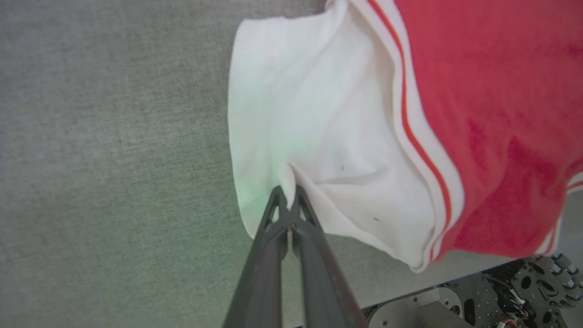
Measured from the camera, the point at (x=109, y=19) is 90 millimeters away.
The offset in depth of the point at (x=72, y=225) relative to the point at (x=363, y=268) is -30 millimeters.
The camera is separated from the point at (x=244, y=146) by 104 millimeters.
